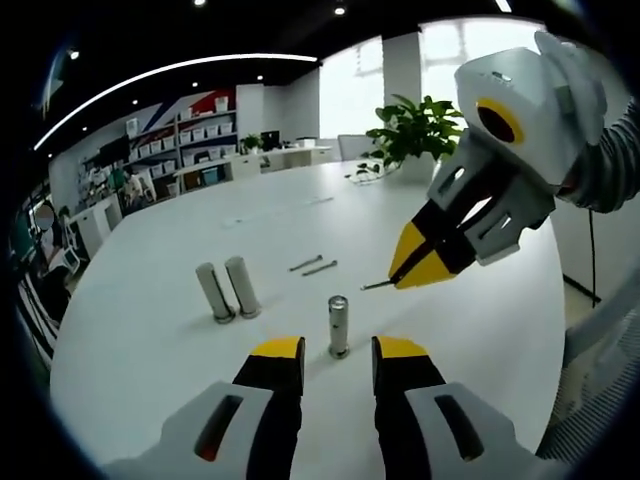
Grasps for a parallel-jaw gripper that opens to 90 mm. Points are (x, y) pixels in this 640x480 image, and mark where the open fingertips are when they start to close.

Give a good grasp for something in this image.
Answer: [[203, 306], [223, 278]]

